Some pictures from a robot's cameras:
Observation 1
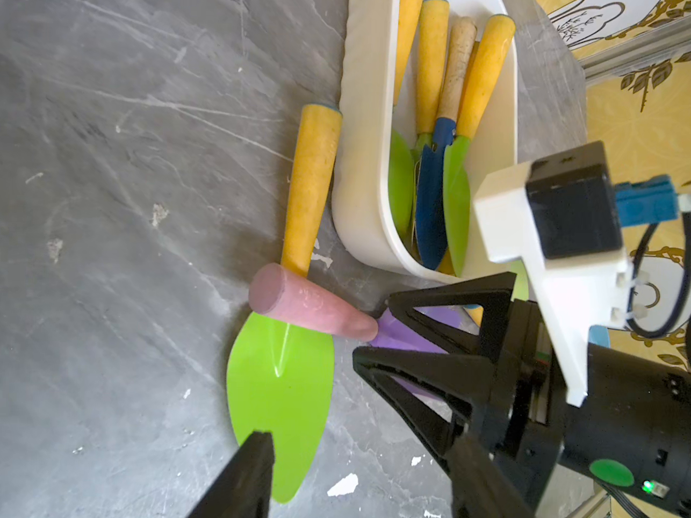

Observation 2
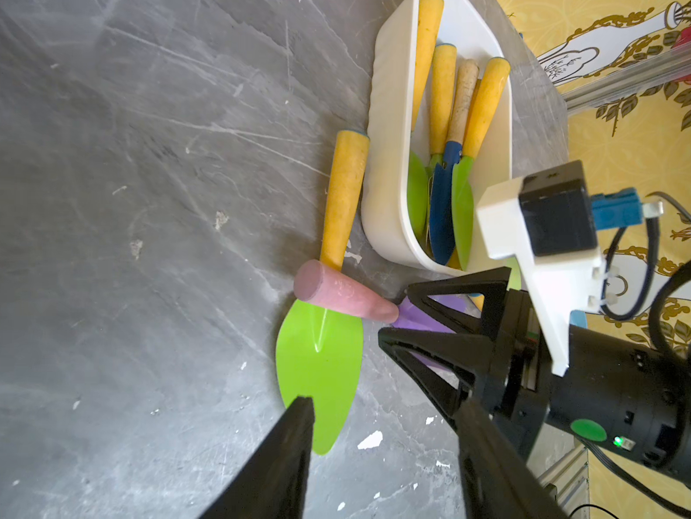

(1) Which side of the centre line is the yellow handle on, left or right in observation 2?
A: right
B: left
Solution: A: right
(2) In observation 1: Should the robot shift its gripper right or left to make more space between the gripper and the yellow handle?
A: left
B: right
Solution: A: left
